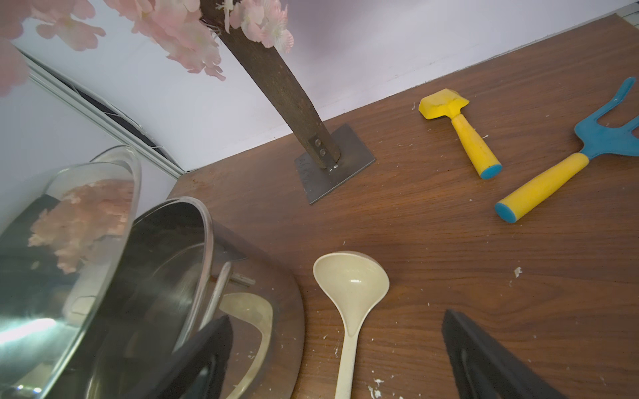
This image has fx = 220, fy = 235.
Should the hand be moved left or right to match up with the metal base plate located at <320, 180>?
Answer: Left.
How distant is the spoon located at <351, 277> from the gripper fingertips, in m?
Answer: 0.188 meters.
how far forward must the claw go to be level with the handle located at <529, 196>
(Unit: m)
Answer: 0.157 meters.
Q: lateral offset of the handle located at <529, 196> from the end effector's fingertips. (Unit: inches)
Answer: 8.4 inches to the right.
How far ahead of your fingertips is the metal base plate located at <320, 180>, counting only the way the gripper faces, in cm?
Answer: 35.0 centimeters.
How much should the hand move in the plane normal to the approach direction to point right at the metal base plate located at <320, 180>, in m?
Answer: 0.015 meters to the left, then 0.077 meters down.
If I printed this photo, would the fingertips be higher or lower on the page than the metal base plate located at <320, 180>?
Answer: Lower.
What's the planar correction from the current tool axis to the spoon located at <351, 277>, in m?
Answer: 0.027 meters to the right, then 0.115 meters down.
